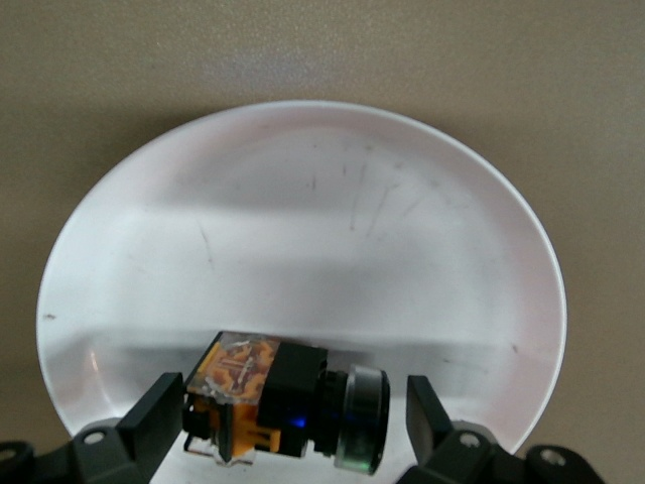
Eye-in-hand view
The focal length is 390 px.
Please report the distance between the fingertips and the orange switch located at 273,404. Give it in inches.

around 1.6 inches

